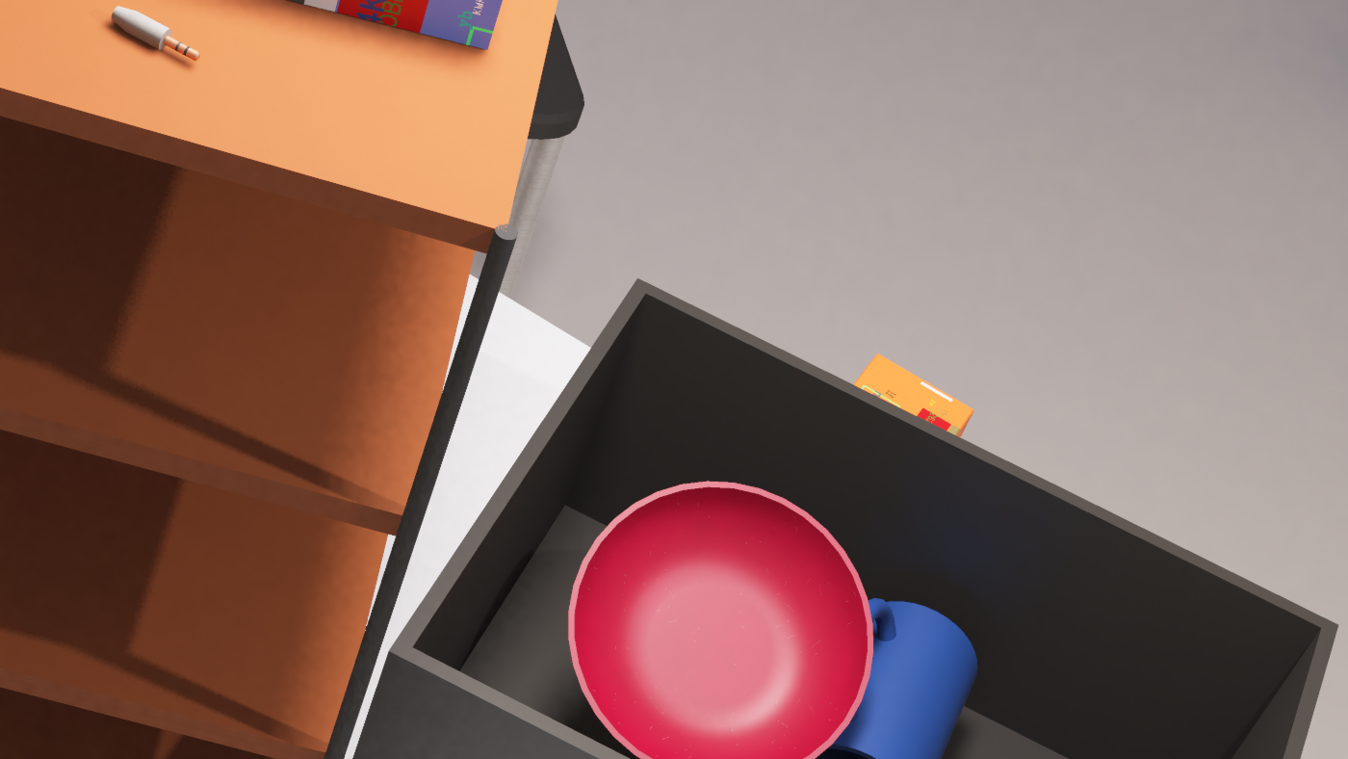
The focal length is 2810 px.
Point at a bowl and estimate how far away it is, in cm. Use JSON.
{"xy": [720, 627], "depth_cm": 142.3}
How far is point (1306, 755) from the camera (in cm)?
288.3
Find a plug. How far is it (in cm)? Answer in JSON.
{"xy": [150, 31], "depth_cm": 100.2}
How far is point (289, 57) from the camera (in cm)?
102.5
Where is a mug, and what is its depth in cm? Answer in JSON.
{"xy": [909, 686], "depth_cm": 144.8}
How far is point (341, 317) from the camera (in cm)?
116.2
